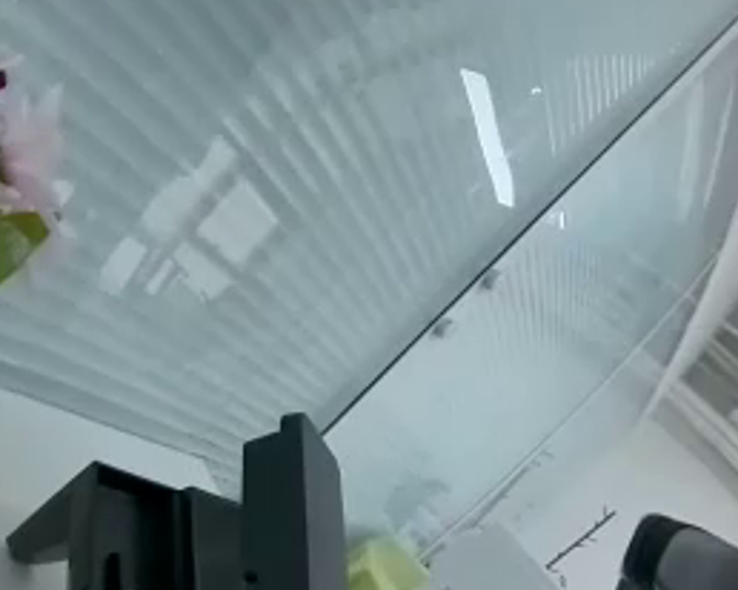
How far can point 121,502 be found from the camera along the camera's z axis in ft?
0.46

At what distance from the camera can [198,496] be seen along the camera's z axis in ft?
0.54

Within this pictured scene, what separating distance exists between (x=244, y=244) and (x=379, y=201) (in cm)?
14.2

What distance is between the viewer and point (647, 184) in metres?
0.81

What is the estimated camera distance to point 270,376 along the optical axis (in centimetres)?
46.8

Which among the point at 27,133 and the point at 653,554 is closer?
the point at 653,554

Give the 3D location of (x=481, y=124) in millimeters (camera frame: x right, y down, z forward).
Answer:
(117, -180, 483)

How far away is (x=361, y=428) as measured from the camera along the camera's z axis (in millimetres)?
618

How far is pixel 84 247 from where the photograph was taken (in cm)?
28.6

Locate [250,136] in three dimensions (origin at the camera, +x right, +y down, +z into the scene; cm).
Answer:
(-8.4, -12.3, 33.8)

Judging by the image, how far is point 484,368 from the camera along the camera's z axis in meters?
0.78

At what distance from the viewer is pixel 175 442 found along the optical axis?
41.9 cm

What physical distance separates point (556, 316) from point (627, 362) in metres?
0.94

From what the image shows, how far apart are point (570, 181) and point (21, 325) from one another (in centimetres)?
67.3

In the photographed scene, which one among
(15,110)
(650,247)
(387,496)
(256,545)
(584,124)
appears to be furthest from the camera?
(650,247)

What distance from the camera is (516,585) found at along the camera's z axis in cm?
65.6

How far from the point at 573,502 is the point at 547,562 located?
1.596 feet

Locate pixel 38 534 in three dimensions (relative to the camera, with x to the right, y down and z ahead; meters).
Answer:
(-0.147, 0.095, 0.137)

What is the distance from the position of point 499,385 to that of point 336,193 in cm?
59.4

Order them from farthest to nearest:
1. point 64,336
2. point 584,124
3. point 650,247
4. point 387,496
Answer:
point 650,247 → point 387,496 → point 584,124 → point 64,336

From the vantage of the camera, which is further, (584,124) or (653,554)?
(584,124)

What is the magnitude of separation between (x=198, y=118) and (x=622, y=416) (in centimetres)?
266.8

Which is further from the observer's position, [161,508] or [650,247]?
[650,247]
